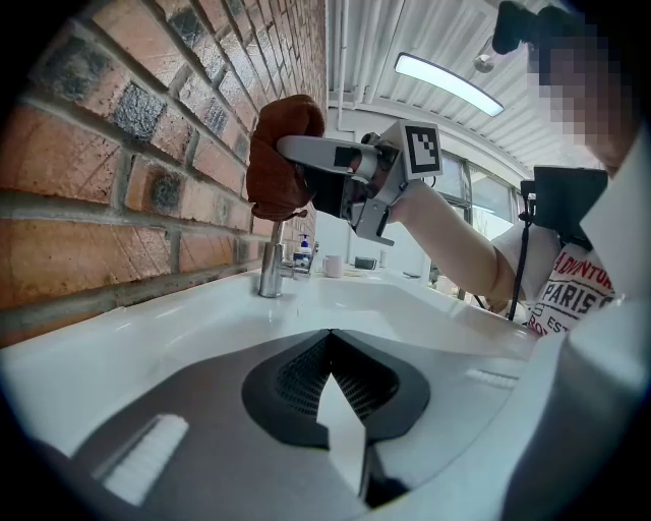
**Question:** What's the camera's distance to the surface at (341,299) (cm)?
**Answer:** 54.1

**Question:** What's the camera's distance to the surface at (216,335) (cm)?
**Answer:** 13.6

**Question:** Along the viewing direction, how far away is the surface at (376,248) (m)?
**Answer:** 1.415

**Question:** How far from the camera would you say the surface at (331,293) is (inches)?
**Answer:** 20.9

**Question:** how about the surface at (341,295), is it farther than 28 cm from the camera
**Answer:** yep

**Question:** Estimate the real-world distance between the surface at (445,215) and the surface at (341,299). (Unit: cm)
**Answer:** 44.1

